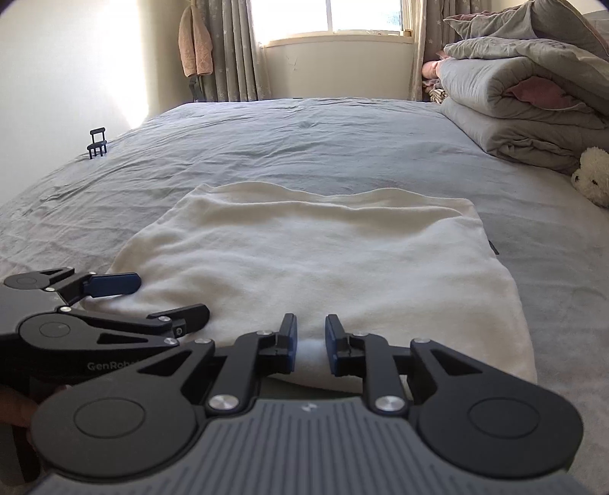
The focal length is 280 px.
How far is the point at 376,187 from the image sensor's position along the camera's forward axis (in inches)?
14.47

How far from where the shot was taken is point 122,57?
1442 mm

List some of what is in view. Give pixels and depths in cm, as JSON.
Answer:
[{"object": "tiny black chair", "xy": [98, 142], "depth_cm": 84.6}]

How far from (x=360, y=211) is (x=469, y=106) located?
0.613 metres

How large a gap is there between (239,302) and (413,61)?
238.2 cm

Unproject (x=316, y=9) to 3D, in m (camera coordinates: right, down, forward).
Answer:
(0.082, -2.147, 1.815)

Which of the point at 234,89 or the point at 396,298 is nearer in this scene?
the point at 396,298

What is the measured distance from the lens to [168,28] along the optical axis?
1.716 m

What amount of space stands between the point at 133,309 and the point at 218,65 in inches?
104.55

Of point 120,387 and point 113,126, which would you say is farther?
point 113,126

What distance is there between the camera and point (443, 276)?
7.74 inches

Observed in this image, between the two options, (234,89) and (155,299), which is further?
(234,89)

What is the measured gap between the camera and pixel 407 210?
28.5cm

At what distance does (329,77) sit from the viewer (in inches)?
82.93

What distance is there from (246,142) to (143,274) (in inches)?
18.47

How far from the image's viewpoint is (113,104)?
5.068 ft

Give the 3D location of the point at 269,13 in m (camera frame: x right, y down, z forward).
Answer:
(-0.338, -2.173, 1.867)

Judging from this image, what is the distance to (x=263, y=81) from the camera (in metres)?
2.175
